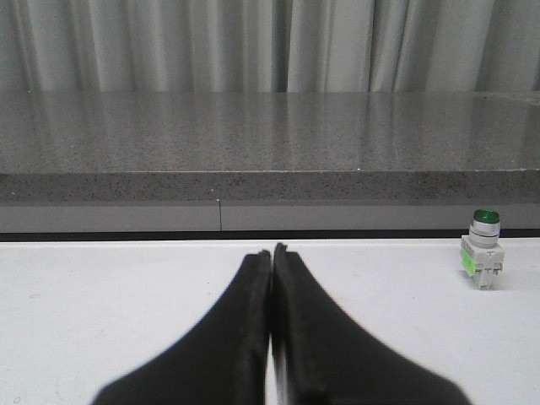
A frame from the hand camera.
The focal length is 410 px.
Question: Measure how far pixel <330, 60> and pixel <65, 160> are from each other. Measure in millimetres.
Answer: around 749mm

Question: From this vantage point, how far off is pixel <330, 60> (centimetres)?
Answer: around 108.9cm

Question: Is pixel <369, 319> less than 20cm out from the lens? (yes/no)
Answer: no

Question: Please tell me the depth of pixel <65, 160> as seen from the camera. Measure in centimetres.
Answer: around 54.7cm

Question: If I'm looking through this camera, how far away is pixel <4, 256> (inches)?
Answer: around 20.1in

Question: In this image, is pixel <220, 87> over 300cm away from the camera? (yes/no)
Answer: no

